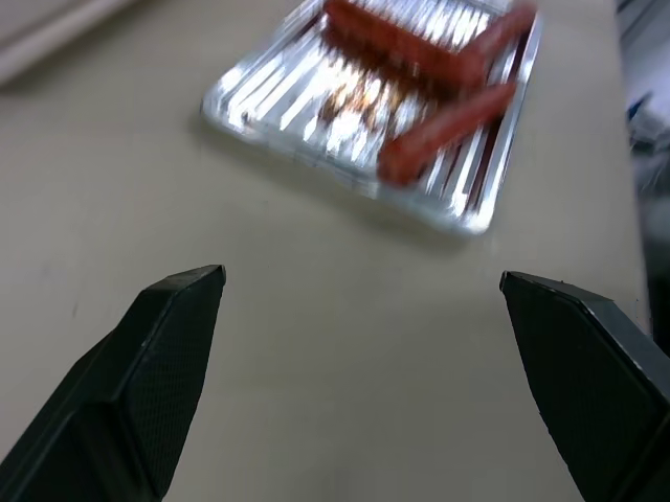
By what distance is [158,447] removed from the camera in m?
0.063

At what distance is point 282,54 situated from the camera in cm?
23.6

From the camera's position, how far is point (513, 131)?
0.735 feet

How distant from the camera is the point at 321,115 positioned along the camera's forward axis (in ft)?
0.705

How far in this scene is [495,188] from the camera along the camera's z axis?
20.0 cm

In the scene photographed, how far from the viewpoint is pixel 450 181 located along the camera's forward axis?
0.655 feet

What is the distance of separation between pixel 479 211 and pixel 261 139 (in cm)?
10.8

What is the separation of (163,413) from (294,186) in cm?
13.4

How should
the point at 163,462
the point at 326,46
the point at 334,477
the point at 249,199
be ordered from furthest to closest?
1. the point at 326,46
2. the point at 249,199
3. the point at 334,477
4. the point at 163,462

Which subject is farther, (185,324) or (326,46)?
(326,46)

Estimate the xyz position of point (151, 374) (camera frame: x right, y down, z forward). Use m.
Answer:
(-0.028, 0.019, 0.062)

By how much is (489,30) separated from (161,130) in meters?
0.215

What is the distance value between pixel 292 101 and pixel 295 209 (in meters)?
0.072

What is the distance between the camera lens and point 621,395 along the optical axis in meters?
0.061

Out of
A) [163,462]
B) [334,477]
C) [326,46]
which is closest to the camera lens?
[163,462]

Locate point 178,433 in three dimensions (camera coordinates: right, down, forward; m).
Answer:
(-0.026, 0.030, 0.068)

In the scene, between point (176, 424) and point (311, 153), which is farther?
point (311, 153)

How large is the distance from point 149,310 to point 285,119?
0.517 ft

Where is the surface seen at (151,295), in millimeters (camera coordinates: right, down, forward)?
(-34, 8, 78)

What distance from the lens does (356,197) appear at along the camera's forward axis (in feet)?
0.613

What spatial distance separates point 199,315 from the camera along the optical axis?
0.261 feet

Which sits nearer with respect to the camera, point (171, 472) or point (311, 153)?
point (171, 472)
